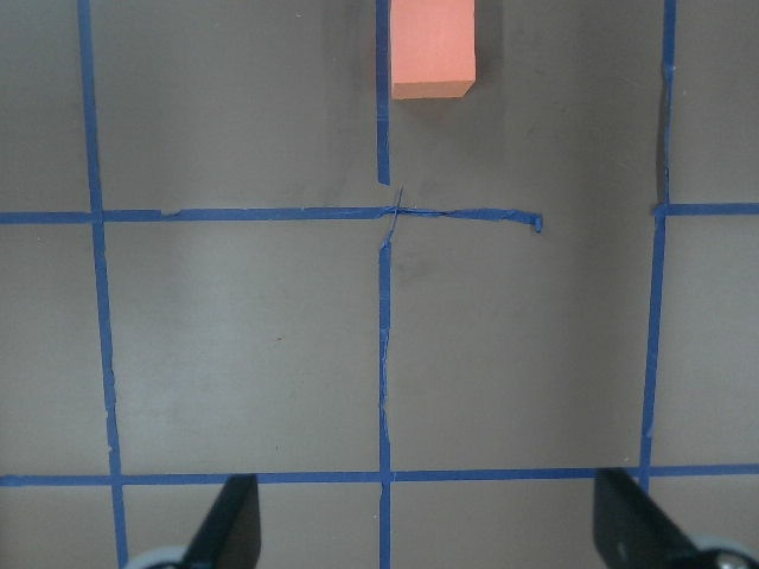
> With respect to the gripper, is the orange block located on the left or on the right? Format: JSON
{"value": "right"}
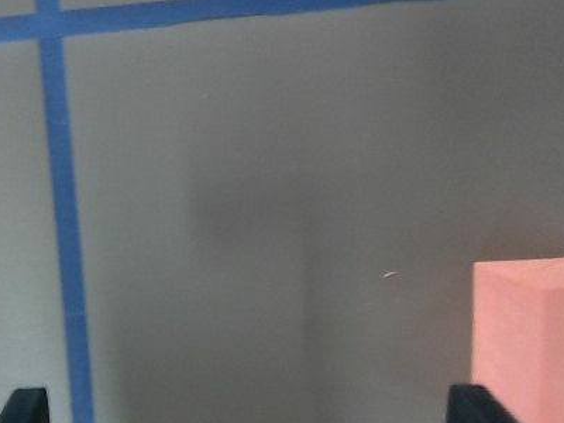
> With respect to the gripper, is the orange block located on the left or on the right? Format: JSON
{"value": "right"}
